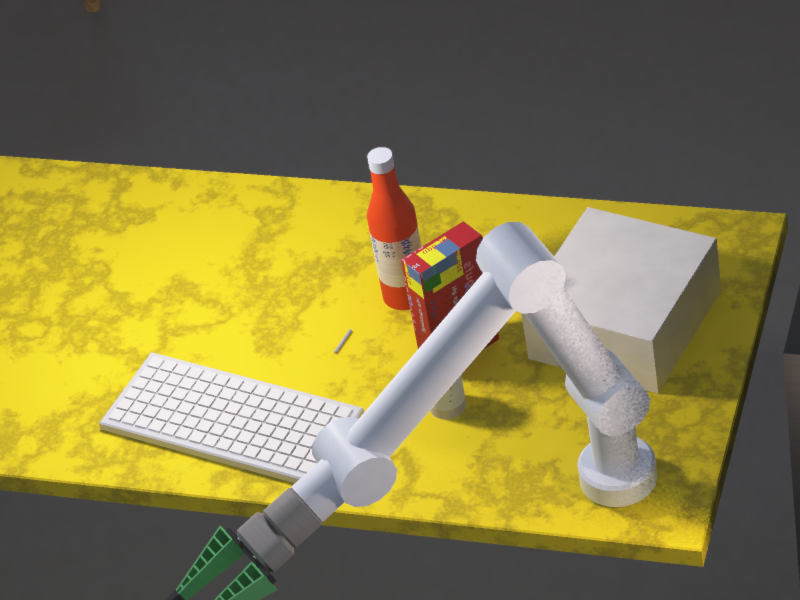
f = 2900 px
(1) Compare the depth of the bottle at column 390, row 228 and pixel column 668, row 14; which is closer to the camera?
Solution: The bottle at column 390, row 228 is in front.
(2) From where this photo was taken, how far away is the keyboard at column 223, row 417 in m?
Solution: About 3.51 m from the camera.
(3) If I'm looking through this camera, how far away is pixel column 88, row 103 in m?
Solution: The depth is 5.10 m.
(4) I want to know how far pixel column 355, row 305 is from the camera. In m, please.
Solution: I'd say 3.65 m.
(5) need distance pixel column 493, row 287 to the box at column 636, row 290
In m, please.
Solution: Straight line: 0.43 m.
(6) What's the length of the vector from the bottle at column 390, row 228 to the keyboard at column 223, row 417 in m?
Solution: About 0.31 m.
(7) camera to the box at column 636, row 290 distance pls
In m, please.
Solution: I'd estimate 3.47 m.
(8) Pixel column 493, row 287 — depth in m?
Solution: Depth: 3.08 m.
